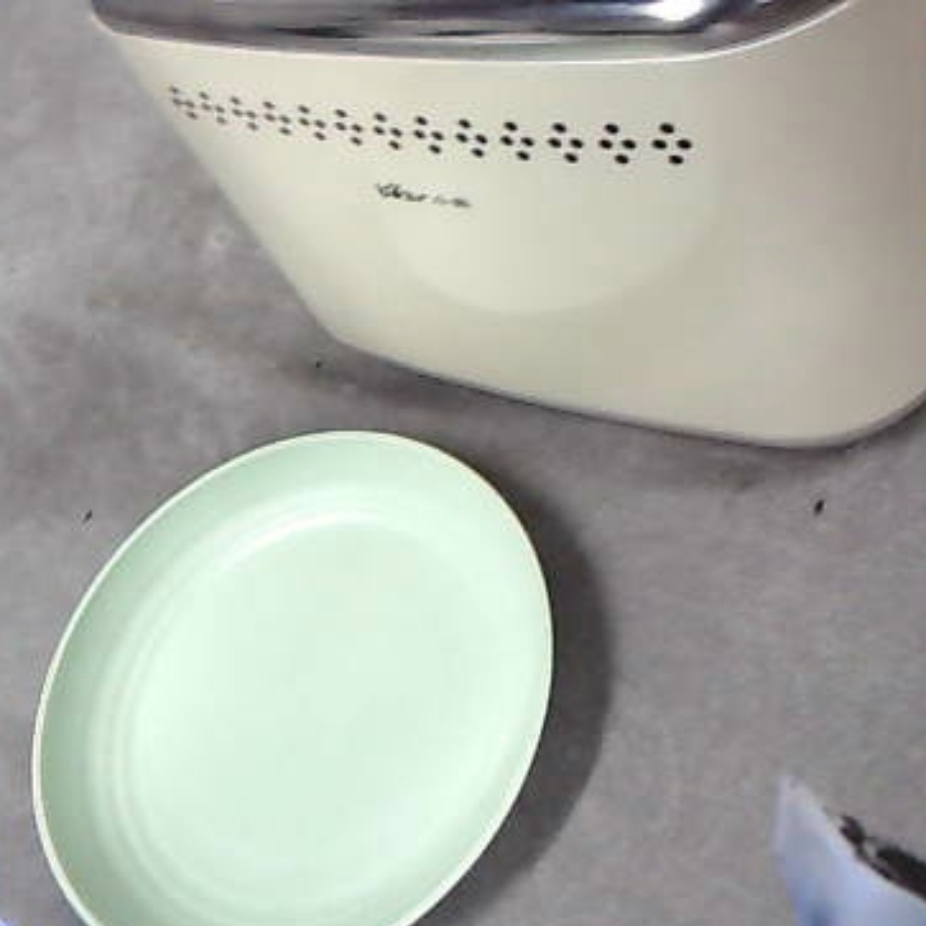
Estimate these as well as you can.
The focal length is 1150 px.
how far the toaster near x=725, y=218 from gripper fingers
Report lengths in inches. 7.9 in.
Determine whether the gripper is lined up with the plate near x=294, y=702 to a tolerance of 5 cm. No.
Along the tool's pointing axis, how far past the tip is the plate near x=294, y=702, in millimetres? 249 mm.
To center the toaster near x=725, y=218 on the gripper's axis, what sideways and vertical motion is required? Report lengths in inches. 3.1 in right / 2.4 in up.
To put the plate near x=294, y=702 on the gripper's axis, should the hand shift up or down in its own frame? Down.
